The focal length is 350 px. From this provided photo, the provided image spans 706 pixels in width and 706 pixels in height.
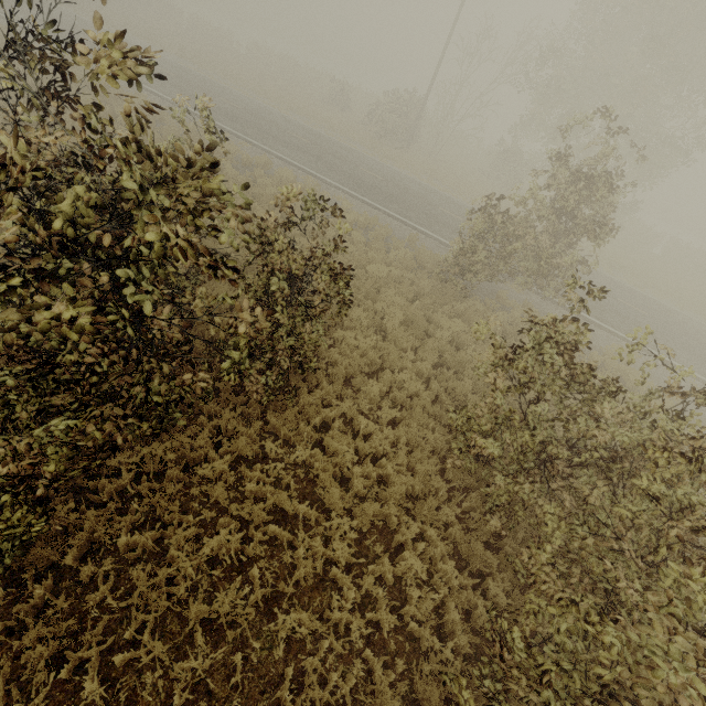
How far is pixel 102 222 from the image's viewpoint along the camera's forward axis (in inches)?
141

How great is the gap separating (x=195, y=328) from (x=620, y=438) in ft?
26.4

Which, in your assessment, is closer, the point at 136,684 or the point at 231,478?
the point at 136,684

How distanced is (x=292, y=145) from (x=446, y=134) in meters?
21.0

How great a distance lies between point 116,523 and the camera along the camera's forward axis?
5.03m

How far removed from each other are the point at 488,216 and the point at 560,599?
977cm

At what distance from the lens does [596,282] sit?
18.0 meters

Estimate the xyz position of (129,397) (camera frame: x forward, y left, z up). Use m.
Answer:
(4.13, 2.62, -0.52)

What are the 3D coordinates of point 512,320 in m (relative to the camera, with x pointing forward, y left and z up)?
(12.57, -5.68, 1.16)

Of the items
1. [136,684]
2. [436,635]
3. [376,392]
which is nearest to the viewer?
[136,684]

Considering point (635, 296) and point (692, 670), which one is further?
point (635, 296)

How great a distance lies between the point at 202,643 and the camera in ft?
14.1

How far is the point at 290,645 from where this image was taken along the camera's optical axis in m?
4.79

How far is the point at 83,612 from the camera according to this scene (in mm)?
4422

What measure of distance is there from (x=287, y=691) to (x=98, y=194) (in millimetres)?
5596

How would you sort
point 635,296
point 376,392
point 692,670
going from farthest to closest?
point 635,296 > point 376,392 > point 692,670

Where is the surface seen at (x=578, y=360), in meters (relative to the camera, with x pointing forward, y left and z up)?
(12.38, -7.91, -0.25)

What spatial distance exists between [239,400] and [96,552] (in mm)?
3087

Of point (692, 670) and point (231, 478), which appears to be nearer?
point (692, 670)

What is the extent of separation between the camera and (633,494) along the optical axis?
439 centimetres

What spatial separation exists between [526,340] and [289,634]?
10.2 meters
